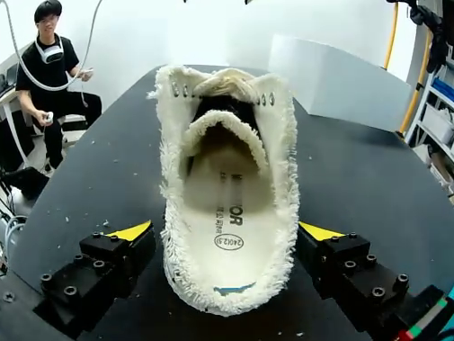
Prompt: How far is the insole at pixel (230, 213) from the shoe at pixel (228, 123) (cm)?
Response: 5.5 cm.

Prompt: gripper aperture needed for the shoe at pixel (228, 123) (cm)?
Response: 7.1 cm.

